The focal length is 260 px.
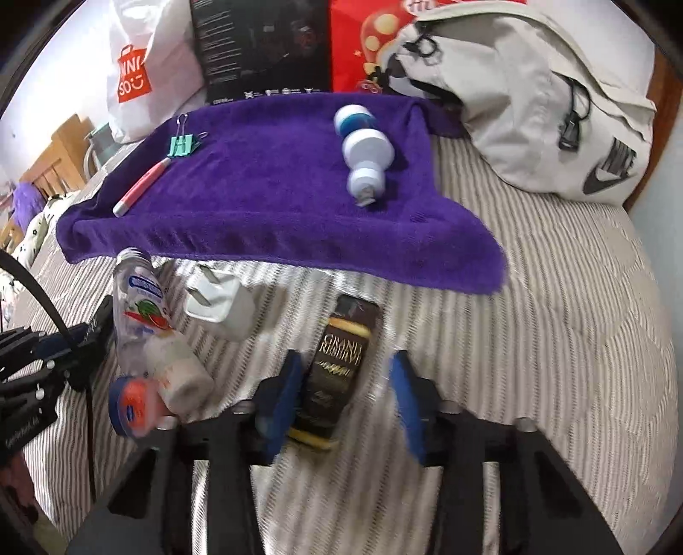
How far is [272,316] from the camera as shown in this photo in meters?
0.140

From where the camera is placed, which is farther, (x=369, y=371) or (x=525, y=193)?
(x=525, y=193)

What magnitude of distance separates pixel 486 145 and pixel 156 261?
0.304 meters

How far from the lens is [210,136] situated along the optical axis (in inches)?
9.96

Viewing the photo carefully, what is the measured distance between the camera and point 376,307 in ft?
0.448

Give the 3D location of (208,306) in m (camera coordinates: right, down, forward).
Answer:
(-0.066, 0.008, 0.113)

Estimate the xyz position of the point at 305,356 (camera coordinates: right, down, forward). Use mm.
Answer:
(-21, 33, 128)

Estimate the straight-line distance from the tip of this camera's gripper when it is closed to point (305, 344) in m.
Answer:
0.024

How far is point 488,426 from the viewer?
65mm

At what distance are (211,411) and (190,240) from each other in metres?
0.103

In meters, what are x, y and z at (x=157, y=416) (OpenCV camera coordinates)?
(-0.095, 0.063, 0.095)

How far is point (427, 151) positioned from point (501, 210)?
8.1 centimetres

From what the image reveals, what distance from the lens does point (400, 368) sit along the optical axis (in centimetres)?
10.6

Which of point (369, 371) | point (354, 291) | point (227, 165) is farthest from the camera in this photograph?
point (227, 165)

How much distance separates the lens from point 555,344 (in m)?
0.125

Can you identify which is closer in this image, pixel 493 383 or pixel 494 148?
pixel 493 383

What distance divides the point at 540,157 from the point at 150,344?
0.300 meters

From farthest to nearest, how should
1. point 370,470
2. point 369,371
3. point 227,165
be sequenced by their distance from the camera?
point 227,165 → point 369,371 → point 370,470

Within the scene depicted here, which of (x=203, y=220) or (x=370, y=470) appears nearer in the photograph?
(x=370, y=470)

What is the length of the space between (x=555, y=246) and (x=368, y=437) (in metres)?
0.202

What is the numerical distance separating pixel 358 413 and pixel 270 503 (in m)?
0.064

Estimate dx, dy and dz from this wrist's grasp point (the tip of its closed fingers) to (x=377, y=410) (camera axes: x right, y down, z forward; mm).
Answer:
(13, 19, -15)

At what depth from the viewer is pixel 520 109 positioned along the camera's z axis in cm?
13.7

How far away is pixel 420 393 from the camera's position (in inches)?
3.47

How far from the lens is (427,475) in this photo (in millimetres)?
96

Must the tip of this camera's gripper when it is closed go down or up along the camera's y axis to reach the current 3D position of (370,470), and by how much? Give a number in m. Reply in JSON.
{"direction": "down", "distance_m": 0.045}

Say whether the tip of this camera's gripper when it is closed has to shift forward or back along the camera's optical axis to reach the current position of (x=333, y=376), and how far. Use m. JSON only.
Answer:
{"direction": "back", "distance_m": 0.019}
